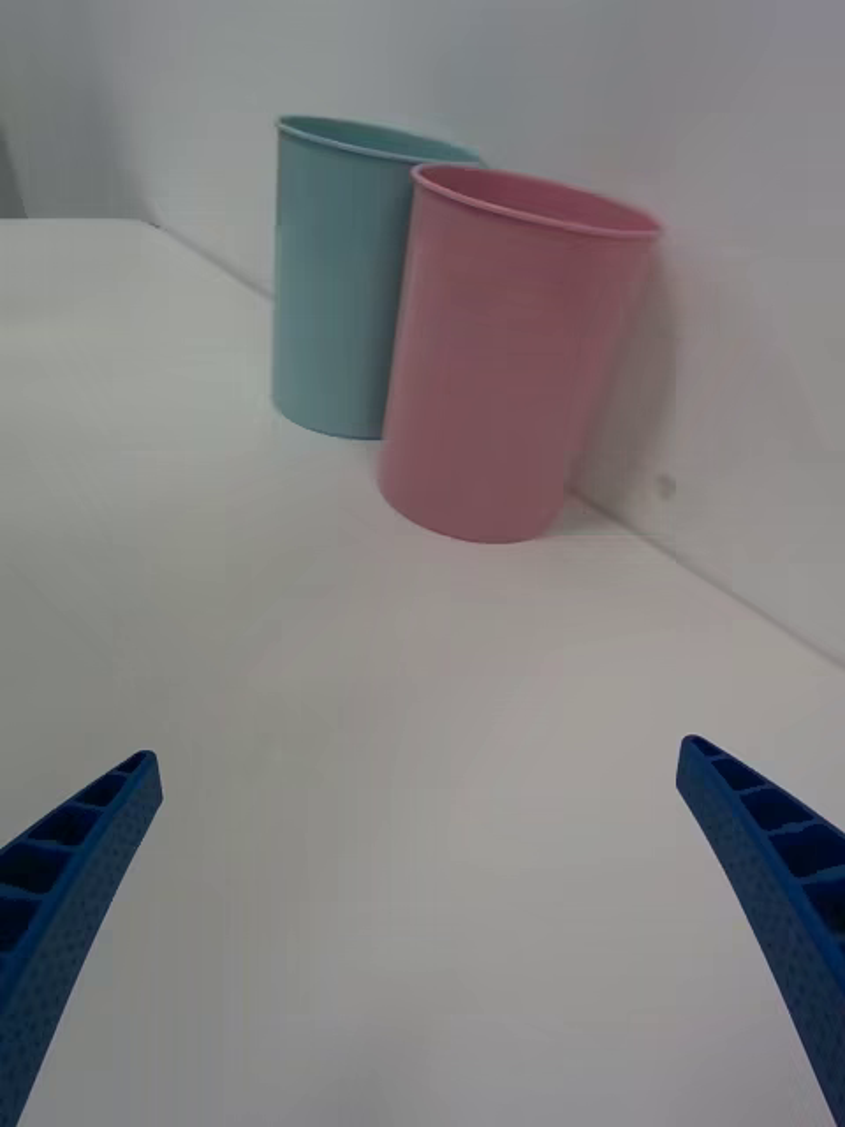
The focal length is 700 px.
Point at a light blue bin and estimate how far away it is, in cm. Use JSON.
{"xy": [335, 284], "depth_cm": 51.9}
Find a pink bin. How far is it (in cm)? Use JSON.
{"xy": [504, 354], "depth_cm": 42.9}
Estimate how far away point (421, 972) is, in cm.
27.1
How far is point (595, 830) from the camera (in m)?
0.336
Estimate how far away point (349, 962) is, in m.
0.269
